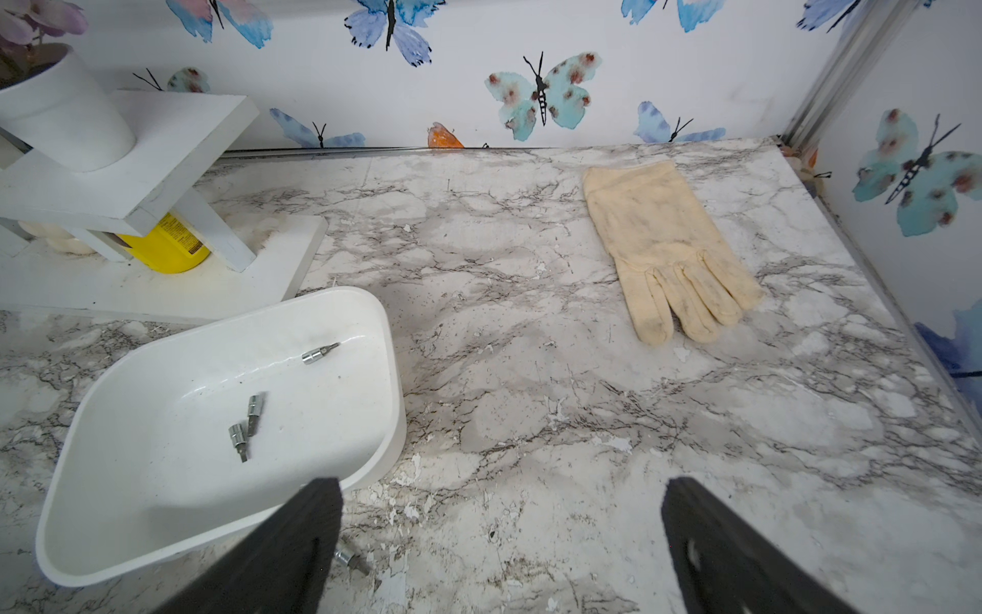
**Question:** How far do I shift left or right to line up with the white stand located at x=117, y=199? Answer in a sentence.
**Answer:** To line the gripper up with the white stand located at x=117, y=199, it needs to move 26.6 centimetres to the left.

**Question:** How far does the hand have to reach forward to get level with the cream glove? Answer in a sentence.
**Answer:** Along the gripper's pointing direction, the cream glove lies ahead of the fingertips by 28.6 centimetres.

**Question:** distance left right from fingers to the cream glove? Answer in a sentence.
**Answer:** The TCP must translate sideways to align with the cream glove, by 19.8 centimetres to the right.

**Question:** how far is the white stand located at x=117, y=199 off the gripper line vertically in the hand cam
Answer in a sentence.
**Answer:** Looking through the wrist camera, the vertical separation between the gripper's forward line and the white stand located at x=117, y=199 is 4.2 centimetres up.

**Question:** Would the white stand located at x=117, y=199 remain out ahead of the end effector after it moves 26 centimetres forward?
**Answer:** No.

